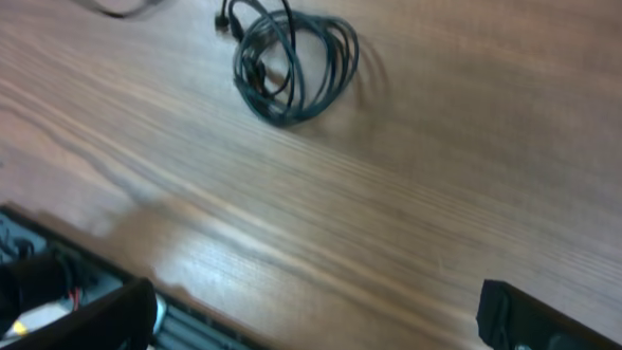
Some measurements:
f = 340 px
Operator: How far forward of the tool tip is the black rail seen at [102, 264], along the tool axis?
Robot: Around 251 mm
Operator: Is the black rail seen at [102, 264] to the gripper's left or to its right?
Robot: Left
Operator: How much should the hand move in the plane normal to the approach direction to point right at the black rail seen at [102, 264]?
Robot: Left 267 mm, then down 202 mm
